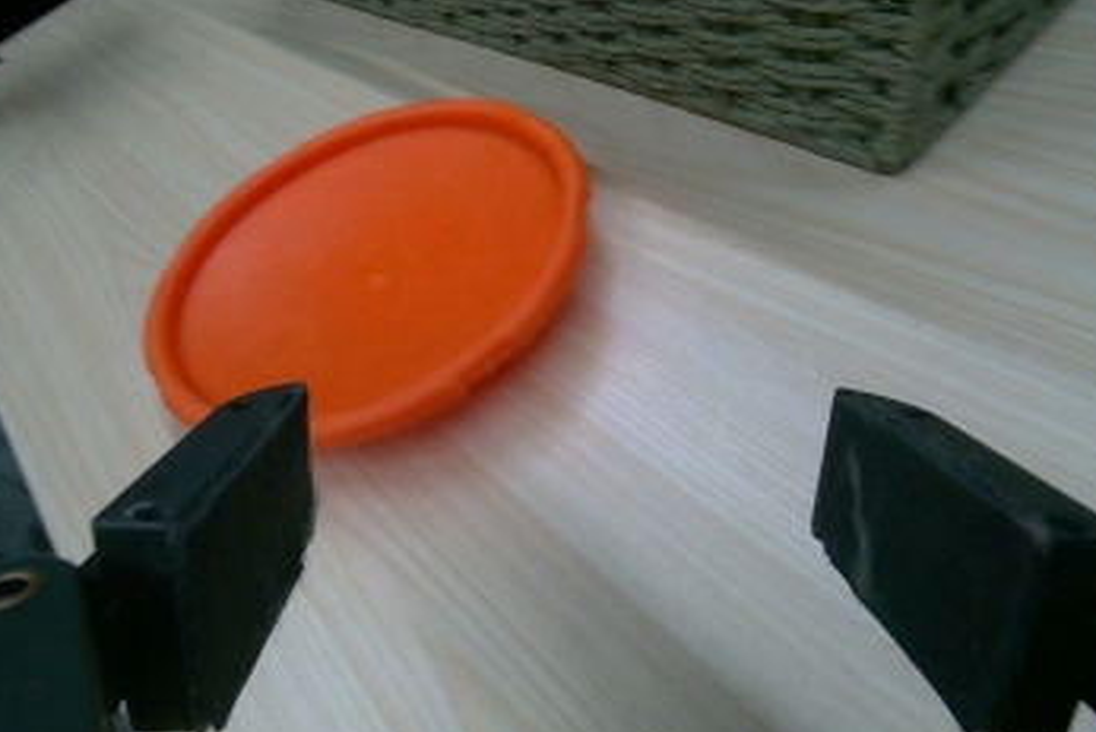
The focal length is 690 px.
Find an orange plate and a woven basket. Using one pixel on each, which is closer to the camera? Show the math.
Orange plate: at (369, 277), depth ~ 23.3 cm
Woven basket: at (844, 71), depth ~ 18.7 cm
Compare the depths: 18.7 < 23.3
Closer to the camera: woven basket
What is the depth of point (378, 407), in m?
0.181
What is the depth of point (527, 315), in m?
0.187
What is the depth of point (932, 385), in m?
0.159
